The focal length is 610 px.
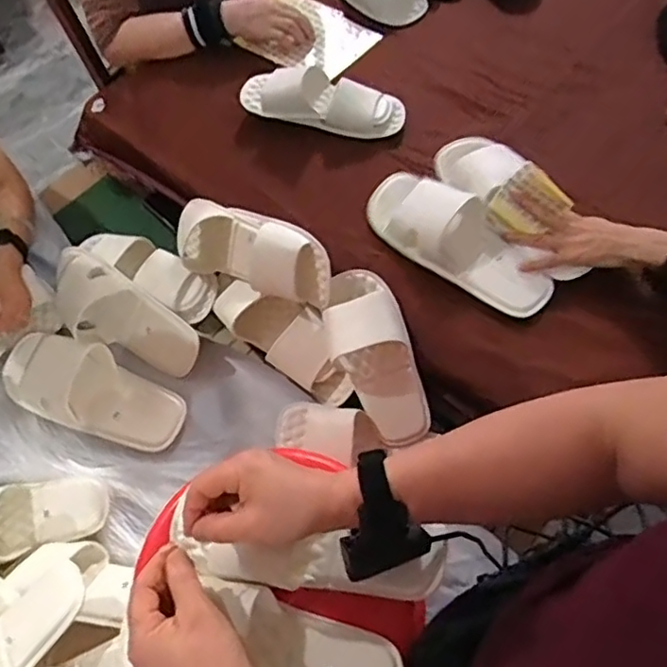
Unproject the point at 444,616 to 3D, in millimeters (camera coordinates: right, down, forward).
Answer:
(114, 292, 629)

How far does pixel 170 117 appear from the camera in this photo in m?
0.965

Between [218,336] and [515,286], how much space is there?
433mm

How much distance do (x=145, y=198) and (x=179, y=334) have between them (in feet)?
0.981

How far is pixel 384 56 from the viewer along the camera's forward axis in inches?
41.78

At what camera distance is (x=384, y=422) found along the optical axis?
808mm

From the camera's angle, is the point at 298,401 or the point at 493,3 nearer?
the point at 298,401

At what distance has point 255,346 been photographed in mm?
895

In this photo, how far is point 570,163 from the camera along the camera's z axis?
1.010 metres

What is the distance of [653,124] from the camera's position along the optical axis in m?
0.968

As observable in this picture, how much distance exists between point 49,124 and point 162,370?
153.7cm

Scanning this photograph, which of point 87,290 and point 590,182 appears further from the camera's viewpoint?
point 590,182

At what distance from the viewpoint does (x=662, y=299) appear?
0.782 meters

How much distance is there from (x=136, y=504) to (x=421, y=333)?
436 mm

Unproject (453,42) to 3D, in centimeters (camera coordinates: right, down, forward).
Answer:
(20.5, -49.8, 104.7)

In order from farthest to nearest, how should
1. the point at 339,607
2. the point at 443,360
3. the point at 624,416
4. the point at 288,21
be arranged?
the point at 288,21 → the point at 443,360 → the point at 339,607 → the point at 624,416

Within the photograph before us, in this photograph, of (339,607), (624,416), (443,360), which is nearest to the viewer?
(624,416)

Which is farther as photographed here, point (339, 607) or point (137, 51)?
point (137, 51)

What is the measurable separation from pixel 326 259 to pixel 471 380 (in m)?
0.245

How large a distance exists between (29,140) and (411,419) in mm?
1802

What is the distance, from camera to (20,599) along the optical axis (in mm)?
671

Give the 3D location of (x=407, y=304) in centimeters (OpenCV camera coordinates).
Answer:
(10.1, -3.9, 82.9)

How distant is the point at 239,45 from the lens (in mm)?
1041
